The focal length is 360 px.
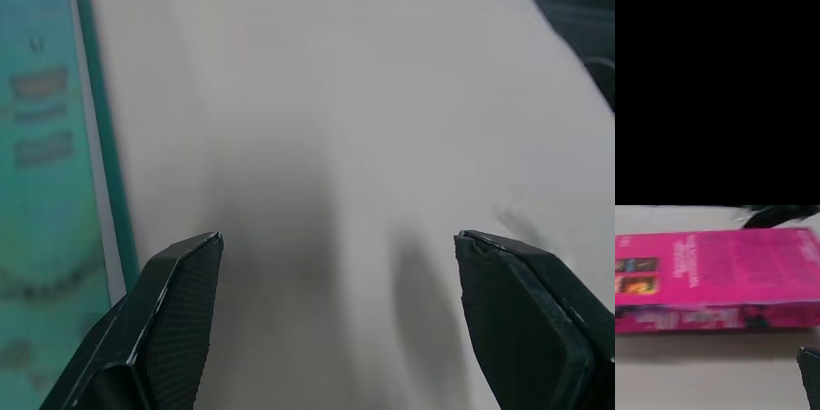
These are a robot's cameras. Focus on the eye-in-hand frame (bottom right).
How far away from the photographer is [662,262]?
1.158ft

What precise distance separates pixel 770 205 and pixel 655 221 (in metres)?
0.22

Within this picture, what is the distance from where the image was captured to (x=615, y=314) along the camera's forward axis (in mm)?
293

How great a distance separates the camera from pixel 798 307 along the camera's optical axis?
30.5 centimetres

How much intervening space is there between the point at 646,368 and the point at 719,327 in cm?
7.4

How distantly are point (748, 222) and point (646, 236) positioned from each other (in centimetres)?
15.9

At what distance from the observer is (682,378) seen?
29.7 centimetres

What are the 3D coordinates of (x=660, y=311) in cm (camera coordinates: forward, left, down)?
(29.6, 4.9, 0.3)

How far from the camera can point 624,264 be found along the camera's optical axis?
0.35 meters

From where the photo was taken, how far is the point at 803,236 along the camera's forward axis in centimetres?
40.1

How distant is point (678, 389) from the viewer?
286mm

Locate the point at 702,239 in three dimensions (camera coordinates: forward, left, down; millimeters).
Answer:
(399, 18, -74)

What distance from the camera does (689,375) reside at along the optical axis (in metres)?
0.30

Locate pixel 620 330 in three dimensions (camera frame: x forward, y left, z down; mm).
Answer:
(303, 86, 20)

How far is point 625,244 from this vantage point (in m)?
0.39
